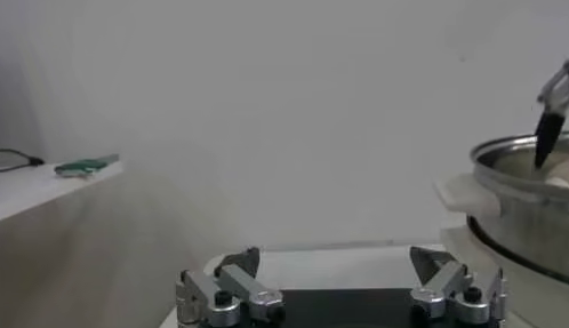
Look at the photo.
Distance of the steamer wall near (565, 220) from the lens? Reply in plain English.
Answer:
From where the picture was taken, the steamer wall near (565, 220) is about 9.8 inches away.
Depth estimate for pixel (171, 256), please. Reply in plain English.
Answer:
Seen from the camera, pixel (171, 256) lies at a depth of 30.4 inches.
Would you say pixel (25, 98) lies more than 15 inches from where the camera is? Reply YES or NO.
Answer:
YES.
